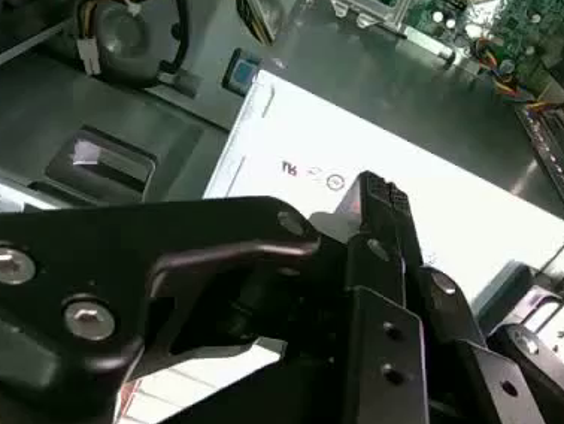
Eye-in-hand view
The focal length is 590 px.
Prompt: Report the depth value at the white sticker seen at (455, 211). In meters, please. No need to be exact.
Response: 0.21m

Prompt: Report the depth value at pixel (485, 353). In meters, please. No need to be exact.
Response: 0.10m

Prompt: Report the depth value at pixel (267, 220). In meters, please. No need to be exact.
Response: 0.11m

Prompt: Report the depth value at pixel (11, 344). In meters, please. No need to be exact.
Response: 0.07m

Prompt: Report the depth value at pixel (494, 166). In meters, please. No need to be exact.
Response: 0.22m

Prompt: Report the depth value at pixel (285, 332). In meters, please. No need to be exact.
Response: 0.11m

